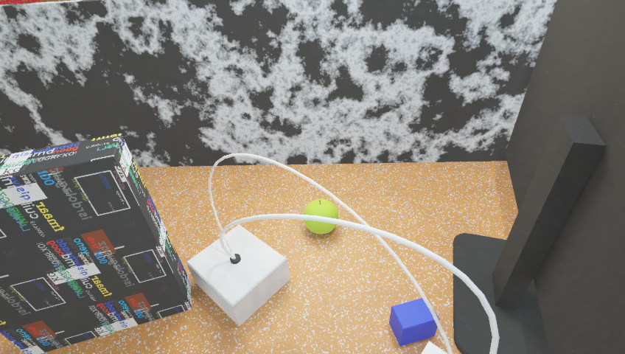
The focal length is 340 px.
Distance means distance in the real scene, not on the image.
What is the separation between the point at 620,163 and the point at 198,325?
52.4cm

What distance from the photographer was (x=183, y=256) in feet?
1.956

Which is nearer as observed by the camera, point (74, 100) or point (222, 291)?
point (222, 291)

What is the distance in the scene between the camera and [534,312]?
46.4 cm

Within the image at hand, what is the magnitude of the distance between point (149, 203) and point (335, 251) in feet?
1.006

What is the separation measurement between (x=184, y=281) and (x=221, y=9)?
467mm

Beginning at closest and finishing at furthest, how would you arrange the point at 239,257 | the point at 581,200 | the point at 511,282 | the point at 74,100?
the point at 581,200 → the point at 511,282 → the point at 239,257 → the point at 74,100

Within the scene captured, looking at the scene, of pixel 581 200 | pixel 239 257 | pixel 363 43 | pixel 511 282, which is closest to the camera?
pixel 581 200

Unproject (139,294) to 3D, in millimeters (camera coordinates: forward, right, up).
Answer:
(462, -237, -161)

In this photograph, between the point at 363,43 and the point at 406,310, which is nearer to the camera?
the point at 406,310

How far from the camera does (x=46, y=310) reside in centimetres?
43.0

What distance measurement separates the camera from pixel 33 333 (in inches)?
17.55

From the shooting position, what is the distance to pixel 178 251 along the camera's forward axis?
0.605 m

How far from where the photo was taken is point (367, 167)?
0.771 m

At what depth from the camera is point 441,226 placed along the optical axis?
615 millimetres

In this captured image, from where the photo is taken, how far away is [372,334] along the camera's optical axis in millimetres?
464

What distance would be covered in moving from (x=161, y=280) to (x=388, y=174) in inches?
19.45

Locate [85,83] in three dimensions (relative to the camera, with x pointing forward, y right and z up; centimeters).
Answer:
(70.4, -47.4, 19.5)

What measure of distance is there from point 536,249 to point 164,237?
1.538ft

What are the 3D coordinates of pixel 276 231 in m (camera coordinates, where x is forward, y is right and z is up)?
(0.630, -0.067, -0.101)

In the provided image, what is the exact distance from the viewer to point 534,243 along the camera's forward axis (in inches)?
15.38

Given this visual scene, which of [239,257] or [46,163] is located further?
[239,257]

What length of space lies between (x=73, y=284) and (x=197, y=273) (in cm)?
15.1
